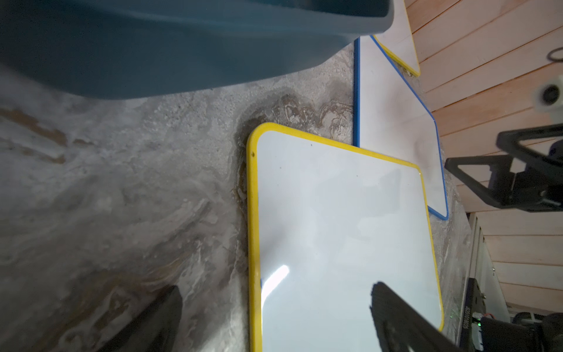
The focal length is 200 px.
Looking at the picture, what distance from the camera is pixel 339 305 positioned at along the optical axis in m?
0.16

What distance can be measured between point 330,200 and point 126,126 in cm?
14.8

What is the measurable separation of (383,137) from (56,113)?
30.2 cm

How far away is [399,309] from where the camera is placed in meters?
0.07

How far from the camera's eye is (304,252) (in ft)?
0.48

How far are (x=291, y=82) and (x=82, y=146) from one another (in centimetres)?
14.9

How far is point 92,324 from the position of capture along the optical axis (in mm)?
79

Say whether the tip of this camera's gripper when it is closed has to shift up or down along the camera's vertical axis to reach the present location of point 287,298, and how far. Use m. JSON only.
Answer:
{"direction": "down", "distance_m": 0.024}

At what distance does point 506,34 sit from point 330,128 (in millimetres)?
503

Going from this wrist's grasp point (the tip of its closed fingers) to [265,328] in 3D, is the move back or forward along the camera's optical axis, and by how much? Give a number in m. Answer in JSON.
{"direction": "forward", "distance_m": 0.023}

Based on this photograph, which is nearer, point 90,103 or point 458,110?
point 90,103

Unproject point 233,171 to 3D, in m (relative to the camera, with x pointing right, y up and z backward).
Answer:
(-0.028, 0.005, -0.127)

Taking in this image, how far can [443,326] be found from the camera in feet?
0.94

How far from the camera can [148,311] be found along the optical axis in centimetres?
7.6

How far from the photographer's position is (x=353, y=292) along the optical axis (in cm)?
17.3

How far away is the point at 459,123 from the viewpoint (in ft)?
1.60

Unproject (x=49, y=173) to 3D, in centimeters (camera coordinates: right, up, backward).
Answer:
(-9.2, 0.3, -7.9)

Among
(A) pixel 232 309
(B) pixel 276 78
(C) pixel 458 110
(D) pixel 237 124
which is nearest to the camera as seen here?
(A) pixel 232 309

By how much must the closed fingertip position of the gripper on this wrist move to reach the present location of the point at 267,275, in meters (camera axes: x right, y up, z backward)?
(-0.006, -0.006, -0.030)

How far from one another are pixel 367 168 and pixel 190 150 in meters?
0.18

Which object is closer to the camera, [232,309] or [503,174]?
[232,309]

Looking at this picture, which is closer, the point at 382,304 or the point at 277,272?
the point at 382,304

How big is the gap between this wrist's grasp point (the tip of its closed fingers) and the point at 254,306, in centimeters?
3.1

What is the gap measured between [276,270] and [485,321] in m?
0.44

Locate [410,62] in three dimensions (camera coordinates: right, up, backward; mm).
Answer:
(272, 222, -398)

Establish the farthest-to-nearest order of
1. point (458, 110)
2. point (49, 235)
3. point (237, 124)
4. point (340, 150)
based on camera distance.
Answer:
point (458, 110)
point (340, 150)
point (237, 124)
point (49, 235)

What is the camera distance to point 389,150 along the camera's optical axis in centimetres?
27.0
